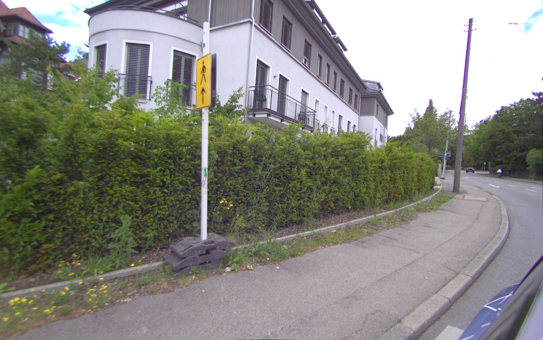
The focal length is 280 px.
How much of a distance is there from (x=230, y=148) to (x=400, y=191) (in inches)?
273

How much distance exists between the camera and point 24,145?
3109 mm

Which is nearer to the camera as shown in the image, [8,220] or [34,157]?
[8,220]

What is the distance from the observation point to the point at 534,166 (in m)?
46.2

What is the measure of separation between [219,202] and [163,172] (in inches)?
38.3

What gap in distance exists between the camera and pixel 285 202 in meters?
5.46

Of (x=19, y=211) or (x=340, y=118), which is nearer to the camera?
(x=19, y=211)

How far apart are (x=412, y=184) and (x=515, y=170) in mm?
66554

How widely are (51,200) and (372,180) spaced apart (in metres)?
7.15

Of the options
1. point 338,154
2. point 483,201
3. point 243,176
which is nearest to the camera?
point 243,176

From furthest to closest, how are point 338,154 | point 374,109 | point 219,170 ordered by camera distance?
point 374,109, point 338,154, point 219,170

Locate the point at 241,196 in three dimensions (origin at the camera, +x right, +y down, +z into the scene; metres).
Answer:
(-0.44, 0.49, 4.80)

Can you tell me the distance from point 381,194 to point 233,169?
17.0ft

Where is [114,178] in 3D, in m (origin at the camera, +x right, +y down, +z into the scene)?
(-1.97, 0.14, 3.61)

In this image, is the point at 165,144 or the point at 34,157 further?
the point at 165,144

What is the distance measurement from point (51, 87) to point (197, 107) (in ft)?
13.5

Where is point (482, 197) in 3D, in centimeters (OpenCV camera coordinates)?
(967, 134, 1262)

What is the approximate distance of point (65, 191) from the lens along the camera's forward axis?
3.22 meters

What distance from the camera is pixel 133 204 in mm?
3735

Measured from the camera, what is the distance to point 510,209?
10205 millimetres

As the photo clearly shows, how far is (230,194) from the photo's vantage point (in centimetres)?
477

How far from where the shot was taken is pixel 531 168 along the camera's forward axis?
51614mm

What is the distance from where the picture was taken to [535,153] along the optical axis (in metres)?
44.5
